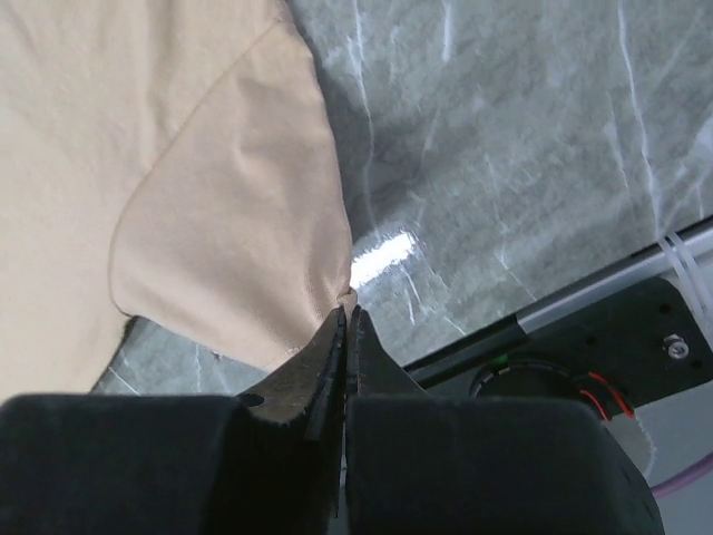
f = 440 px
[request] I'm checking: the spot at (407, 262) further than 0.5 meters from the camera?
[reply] Nope
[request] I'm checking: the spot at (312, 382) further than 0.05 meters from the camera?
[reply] Yep
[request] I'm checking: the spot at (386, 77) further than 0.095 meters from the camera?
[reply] Yep
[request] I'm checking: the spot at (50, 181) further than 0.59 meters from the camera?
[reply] Nope
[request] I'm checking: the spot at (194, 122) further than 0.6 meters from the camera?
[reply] Nope
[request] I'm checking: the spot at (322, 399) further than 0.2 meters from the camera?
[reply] Nope
